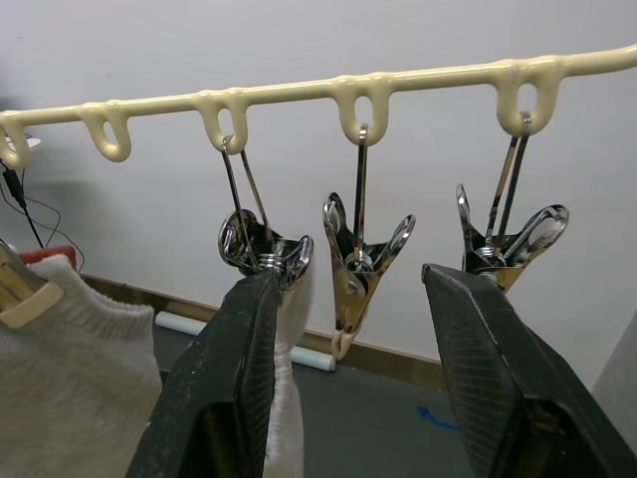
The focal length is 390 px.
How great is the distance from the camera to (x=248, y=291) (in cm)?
8.5

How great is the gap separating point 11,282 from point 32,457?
3.70 inches

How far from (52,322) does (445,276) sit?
0.547 ft

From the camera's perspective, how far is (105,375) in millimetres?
197

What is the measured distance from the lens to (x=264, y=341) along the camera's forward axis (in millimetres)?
79

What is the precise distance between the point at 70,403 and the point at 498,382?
20.6 cm

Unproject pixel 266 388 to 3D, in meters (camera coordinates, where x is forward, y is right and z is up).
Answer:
(0.078, -0.011, -0.031)

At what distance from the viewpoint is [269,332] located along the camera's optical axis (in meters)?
0.085

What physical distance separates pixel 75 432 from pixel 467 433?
0.655 ft

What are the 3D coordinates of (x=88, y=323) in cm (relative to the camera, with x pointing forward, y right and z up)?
(17.9, -10.7, -4.1)

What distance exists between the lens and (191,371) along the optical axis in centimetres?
6.5

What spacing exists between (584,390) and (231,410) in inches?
2.18

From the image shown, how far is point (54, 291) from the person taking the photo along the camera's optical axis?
0.167 meters

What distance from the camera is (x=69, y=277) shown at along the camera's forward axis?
174mm

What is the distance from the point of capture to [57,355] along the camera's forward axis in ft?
0.575

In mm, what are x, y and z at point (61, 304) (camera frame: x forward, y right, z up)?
(169, -113, -30)

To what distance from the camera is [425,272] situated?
0.113 meters
